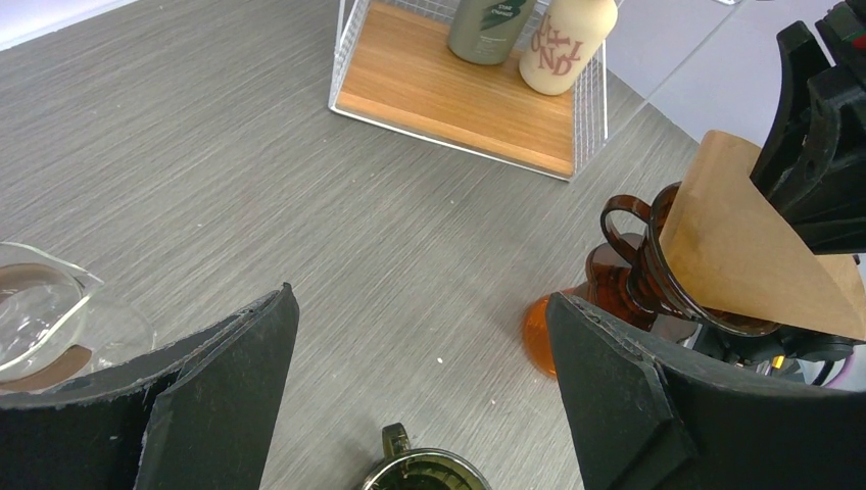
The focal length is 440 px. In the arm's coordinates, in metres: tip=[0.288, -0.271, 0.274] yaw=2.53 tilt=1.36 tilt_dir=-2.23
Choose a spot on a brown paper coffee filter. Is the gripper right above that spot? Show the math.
Brown paper coffee filter: at (743, 264)
Going straight down, the gripper lands at: (351, 405)
Offset right in the image ≈ 0.192 m
Offset up in the image ≈ 0.052 m
Image right, in the arm's axes = (cos(yaw), sin(yaw)) = (cos(2.53), sin(2.53)) = (-0.819, 0.574)
Image up, in the arm's axes = (-sin(yaw), cos(yaw)) = (-0.574, -0.819)
Move = offset right × image right + offset up × image up = 0.192 × (-0.819, 0.574) + 0.052 × (-0.574, -0.819) = (-0.187, 0.068) m
New position = tip + move = (0.288, -0.271) + (-0.187, 0.068) = (0.101, -0.203) m
Distance to move = √((-0.187)² + 0.068²) = 0.199 m
Lined up (within 0.02 m)? 0.199 ≥ 0.02, so no
